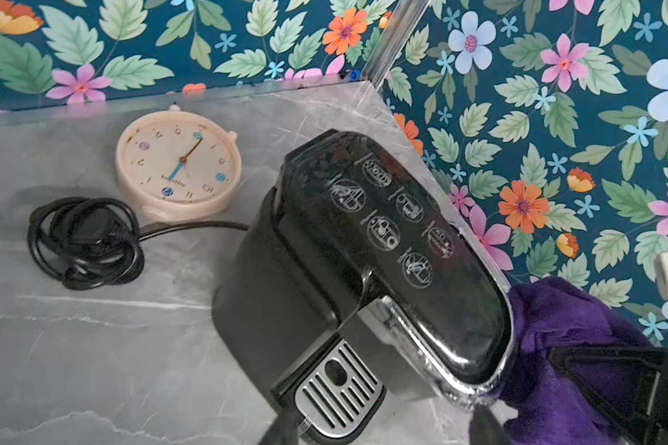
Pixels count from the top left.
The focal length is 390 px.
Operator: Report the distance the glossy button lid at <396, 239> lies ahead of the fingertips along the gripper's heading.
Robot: 15.2 centimeters
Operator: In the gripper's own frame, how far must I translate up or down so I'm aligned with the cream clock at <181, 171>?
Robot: 7.5 centimeters down
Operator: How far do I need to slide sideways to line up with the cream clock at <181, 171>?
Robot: 23.4 centimeters to the left
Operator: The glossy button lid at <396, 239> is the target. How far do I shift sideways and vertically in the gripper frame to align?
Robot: 0.3 centimeters to the right, 4.4 centimeters down
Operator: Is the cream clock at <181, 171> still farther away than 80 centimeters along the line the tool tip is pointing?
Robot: No
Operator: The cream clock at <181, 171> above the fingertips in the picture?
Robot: Yes
